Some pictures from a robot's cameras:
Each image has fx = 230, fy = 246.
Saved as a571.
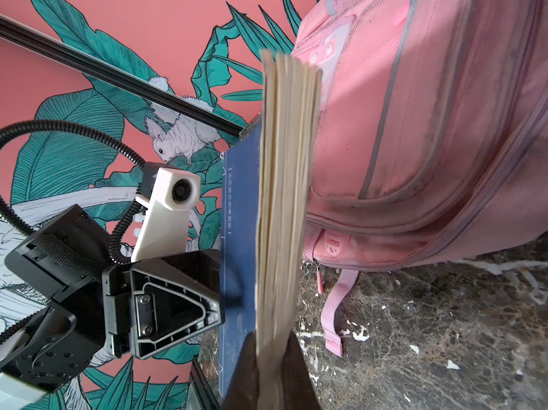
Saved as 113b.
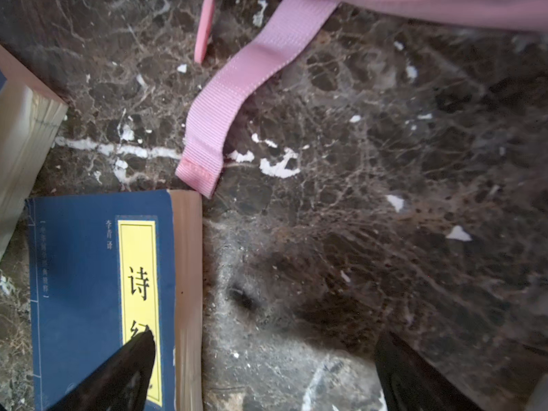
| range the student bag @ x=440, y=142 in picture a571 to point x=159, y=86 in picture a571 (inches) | 30 |
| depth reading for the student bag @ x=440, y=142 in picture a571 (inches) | 7 |
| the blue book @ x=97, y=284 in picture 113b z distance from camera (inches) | 5 |
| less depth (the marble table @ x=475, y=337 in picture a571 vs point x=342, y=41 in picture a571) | marble table @ x=475, y=337 in picture a571 |
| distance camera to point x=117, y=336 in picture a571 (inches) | 7 |
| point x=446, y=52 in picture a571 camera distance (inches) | 7 |
